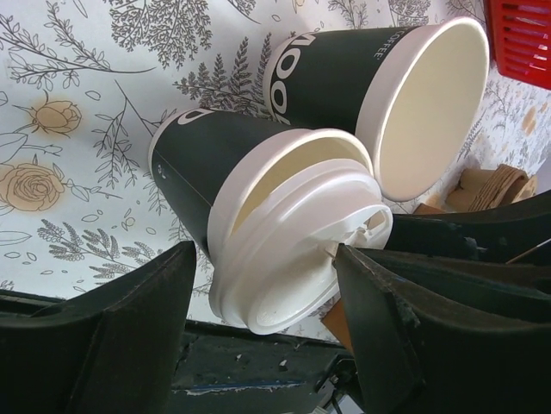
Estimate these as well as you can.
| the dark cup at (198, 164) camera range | 14.3 cm. |
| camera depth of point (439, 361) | 6.0 cm. |
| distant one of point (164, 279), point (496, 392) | Point (164, 279). |
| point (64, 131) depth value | 17.0 cm. |
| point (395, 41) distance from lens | 14.7 cm. |
